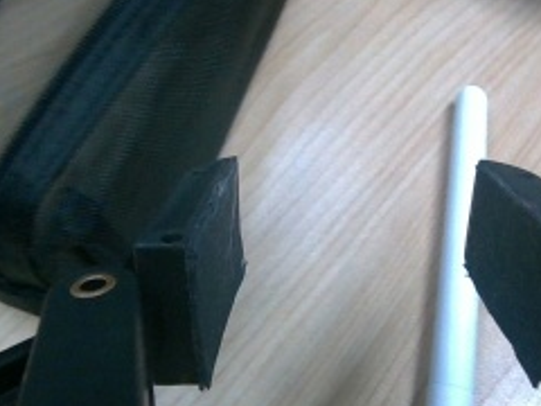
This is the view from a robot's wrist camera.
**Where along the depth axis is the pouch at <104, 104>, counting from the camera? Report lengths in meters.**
approximately 0.118 m

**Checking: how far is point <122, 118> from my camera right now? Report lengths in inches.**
approximately 4.8 in

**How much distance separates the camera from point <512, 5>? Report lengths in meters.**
approximately 0.233 m

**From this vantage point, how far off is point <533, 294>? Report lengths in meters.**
approximately 0.076 m

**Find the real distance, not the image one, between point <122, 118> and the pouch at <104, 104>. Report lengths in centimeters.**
approximately 0.5 cm

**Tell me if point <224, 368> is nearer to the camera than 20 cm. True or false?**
true

